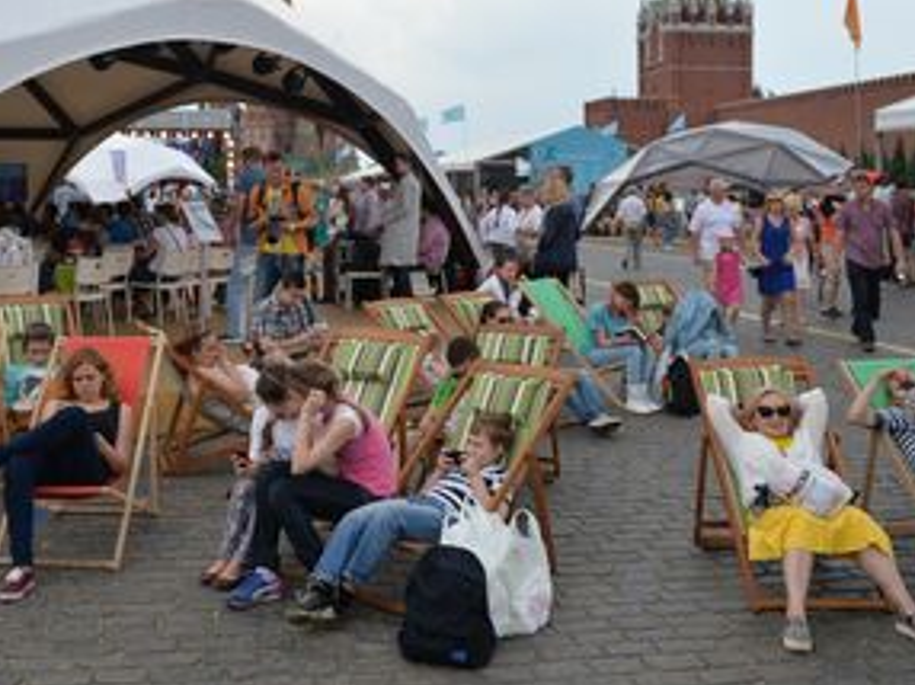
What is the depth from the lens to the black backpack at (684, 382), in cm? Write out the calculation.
Opposite edges: (678, 355), (683, 417)
Real span parallel to the image plane ≈ 40.1 cm
Span in the image = √((683 − 678)² + (417 − 355)²) = 62 px
Focal length ≈ 1190 px
Distance = focal length × real span / span in the image = 1190 × 40.1 / 62 = 769.7 cm
